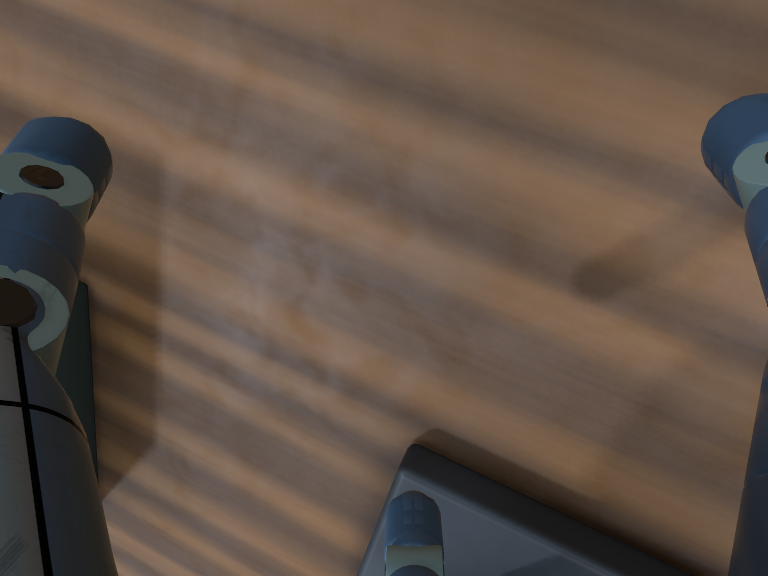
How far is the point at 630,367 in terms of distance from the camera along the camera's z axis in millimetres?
231

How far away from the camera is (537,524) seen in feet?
0.865

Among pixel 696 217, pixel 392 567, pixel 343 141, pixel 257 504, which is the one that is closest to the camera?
pixel 392 567

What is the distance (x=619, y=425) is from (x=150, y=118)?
26.6cm

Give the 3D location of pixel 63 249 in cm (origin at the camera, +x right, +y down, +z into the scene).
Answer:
(-5.1, -0.6, 8.5)

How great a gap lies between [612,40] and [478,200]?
0.241 feet

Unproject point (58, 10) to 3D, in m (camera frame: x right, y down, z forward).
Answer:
(-0.155, -0.132, 0.257)

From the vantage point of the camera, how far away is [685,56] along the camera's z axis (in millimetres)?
178

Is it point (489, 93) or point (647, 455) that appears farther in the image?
point (647, 455)

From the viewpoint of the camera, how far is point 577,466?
262 mm

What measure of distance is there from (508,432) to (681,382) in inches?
3.24

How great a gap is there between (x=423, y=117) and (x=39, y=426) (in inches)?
7.33

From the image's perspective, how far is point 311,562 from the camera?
1.235 ft

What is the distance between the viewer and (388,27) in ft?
0.679

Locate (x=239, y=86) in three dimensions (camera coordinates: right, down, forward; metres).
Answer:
(-0.064, -0.090, 0.240)

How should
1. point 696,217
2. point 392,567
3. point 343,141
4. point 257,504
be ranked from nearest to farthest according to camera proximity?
point 392,567 → point 696,217 → point 343,141 → point 257,504

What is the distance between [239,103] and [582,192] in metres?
0.153

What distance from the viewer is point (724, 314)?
0.682ft

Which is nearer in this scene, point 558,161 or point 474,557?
point 558,161

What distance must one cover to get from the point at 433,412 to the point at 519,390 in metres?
0.048

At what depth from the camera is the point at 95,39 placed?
256 millimetres

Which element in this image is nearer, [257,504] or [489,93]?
[489,93]

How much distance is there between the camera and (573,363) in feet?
0.785
